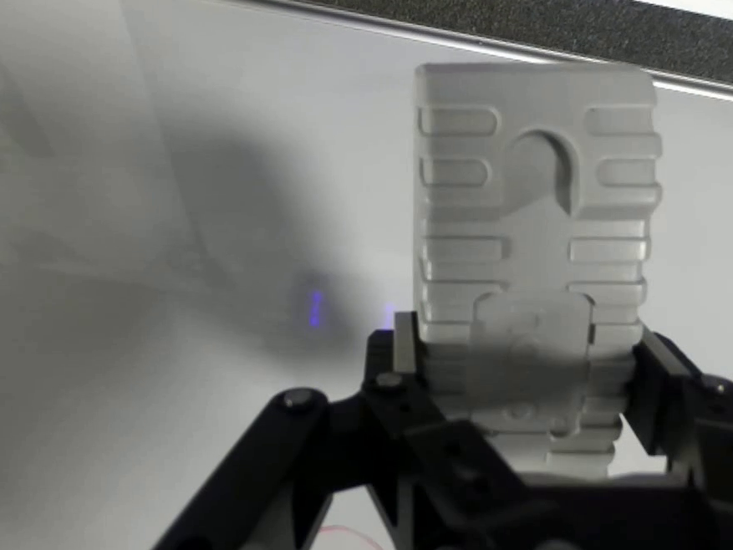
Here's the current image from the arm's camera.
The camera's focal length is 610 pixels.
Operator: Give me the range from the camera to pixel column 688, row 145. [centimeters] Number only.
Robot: 53.9
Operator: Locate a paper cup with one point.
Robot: Not in frame
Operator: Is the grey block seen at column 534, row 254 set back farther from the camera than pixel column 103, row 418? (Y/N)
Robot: N
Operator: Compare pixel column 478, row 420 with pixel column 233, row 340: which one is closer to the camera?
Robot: pixel column 478, row 420
